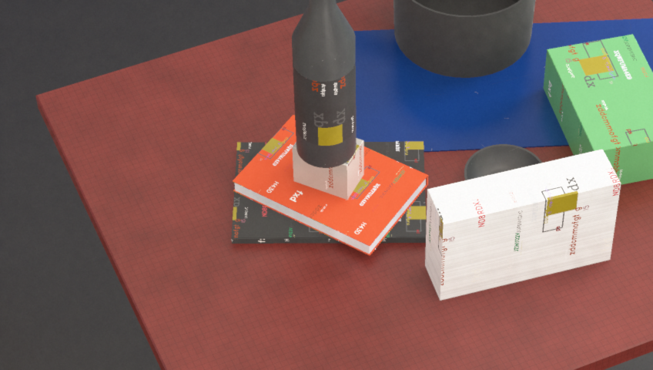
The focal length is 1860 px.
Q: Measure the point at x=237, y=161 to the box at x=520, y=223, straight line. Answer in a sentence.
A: The vector from the point at x=237, y=161 to the box at x=520, y=223 has a length of 0.42 m.
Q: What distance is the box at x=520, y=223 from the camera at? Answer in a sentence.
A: From the lens, the box at x=520, y=223 is about 2.25 m away.
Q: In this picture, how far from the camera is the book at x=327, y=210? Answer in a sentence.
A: Judging by eye, the book at x=327, y=210 is 2.37 m from the camera.
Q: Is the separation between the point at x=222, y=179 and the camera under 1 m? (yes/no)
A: No.
